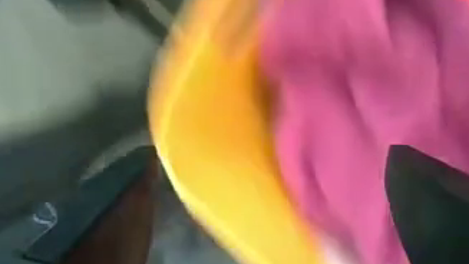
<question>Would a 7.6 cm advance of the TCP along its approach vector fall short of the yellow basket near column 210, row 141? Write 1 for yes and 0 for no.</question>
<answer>1</answer>
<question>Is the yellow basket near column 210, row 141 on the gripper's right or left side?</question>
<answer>left</answer>
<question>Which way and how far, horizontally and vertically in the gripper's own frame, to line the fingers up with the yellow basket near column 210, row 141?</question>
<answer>2.7 cm left / 5.4 cm down</answer>
